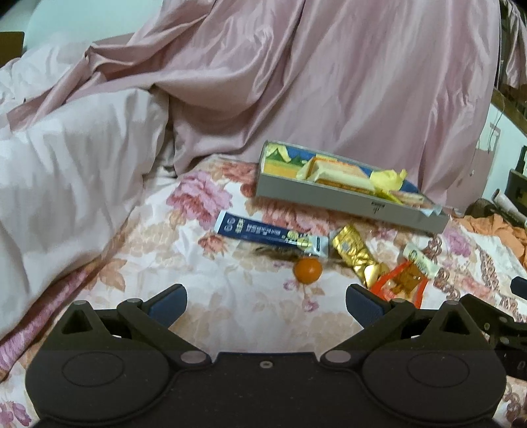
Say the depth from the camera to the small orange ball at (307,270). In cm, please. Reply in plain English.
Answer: Looking through the camera, the small orange ball at (307,270) is about 30 cm away.
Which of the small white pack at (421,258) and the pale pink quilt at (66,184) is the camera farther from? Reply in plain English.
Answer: Comparing the pale pink quilt at (66,184) and the small white pack at (421,258), the more distant object is the small white pack.
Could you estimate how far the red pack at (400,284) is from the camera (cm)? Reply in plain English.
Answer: In camera coordinates, the red pack at (400,284) has a depth of 33 cm.
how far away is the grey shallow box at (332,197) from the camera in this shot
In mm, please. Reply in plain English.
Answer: From where the picture was taken, the grey shallow box at (332,197) is about 335 mm away.
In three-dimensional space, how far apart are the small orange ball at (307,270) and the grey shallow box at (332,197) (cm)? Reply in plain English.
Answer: In the real scene, the small orange ball at (307,270) and the grey shallow box at (332,197) are separated by 11 cm, point to point.
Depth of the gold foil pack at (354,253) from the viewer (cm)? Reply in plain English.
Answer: The z-distance from the camera to the gold foil pack at (354,253) is 33 cm.
